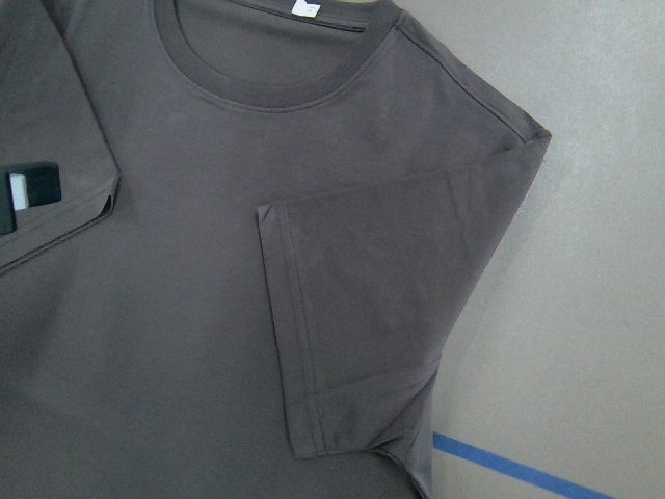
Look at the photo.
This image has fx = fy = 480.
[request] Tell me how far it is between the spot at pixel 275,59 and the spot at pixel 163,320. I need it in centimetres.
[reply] About 21.0 cm
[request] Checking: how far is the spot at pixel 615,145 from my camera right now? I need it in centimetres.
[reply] About 32.5 cm
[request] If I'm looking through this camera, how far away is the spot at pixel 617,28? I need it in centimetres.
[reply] About 33.6 cm
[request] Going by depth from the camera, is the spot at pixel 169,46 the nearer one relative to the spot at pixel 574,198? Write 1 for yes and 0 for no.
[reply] 0
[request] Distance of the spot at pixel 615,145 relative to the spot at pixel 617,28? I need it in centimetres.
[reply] About 8.5 cm
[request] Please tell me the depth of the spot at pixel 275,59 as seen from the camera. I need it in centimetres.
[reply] About 36.2 cm
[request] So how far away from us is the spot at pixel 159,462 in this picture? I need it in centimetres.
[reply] About 32.9 cm
